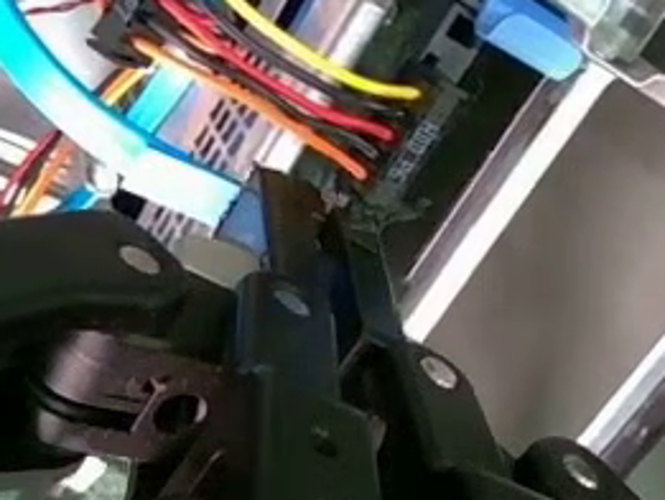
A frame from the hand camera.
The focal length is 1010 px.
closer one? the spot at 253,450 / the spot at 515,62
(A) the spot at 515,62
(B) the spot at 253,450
(B)
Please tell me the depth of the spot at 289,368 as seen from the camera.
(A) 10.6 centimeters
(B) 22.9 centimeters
(A)
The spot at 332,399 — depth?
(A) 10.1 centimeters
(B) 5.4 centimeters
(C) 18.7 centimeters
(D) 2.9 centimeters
(A)
